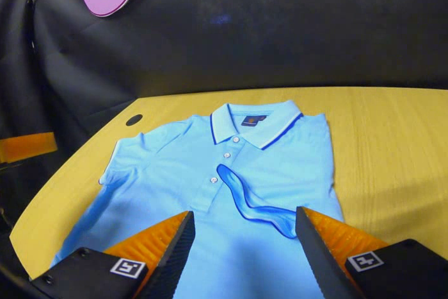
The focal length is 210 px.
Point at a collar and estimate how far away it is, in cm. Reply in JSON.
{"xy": [284, 112], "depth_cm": 35.2}
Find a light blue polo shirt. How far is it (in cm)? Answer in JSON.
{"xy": [227, 174], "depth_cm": 24.0}
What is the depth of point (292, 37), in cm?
35.6
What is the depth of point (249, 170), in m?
0.272
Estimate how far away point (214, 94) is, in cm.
50.0
